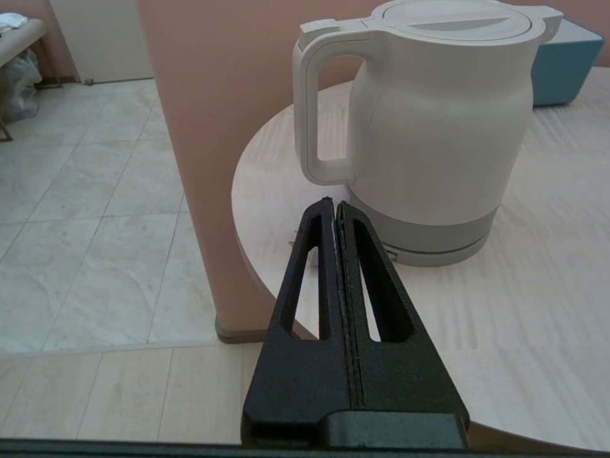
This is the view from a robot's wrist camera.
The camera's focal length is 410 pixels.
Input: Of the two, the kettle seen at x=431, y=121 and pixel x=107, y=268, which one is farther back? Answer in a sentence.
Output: Of the two, the kettle seen at x=431, y=121 and pixel x=107, y=268, the farther is pixel x=107, y=268.
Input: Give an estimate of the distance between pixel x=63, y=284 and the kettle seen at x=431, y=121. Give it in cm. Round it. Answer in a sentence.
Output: In the real scene, pixel x=63, y=284 and the kettle seen at x=431, y=121 are separated by 149 centimetres, point to point.
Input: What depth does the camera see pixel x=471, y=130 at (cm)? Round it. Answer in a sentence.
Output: In this image, the depth of pixel x=471, y=130 is roughly 28 centimetres.
